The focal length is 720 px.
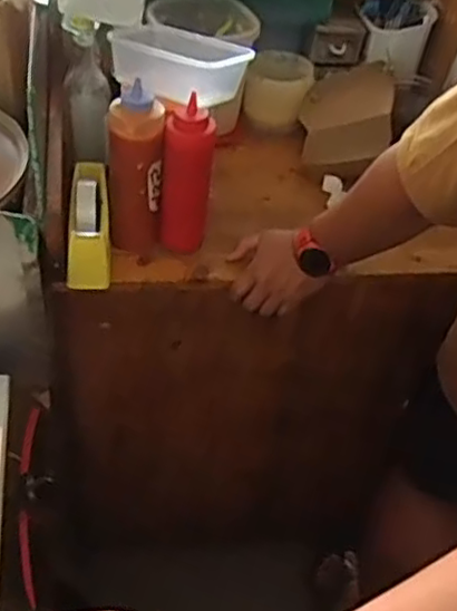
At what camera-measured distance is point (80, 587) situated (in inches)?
51.56

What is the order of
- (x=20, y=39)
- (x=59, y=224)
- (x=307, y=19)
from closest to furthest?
(x=59, y=224)
(x=20, y=39)
(x=307, y=19)

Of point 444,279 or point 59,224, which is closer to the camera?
point 59,224

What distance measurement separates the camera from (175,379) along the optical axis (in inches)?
44.45

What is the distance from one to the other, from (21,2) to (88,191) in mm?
341

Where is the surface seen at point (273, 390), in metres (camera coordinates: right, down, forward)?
(0.068, 0.133, 1.145)

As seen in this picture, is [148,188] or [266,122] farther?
[266,122]

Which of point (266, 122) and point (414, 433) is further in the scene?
point (266, 122)

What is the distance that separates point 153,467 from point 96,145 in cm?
58.0

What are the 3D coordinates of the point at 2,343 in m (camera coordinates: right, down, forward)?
(-0.288, 0.049, 0.895)

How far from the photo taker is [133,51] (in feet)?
2.979

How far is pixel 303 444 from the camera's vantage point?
1209mm

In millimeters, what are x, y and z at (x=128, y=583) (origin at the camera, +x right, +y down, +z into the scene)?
(-191, 528, 1358)

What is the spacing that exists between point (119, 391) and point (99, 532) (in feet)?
1.186

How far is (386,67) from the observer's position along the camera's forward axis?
1.232 metres

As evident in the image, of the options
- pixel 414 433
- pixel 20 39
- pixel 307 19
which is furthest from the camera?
pixel 307 19

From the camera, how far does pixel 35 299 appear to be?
0.855m

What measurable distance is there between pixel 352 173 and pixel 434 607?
2.705 feet

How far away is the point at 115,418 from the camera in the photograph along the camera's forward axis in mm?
1184

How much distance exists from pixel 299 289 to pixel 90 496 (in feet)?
2.107

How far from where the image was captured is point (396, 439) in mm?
1136

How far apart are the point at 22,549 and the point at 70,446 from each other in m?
0.501

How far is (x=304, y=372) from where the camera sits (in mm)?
1119
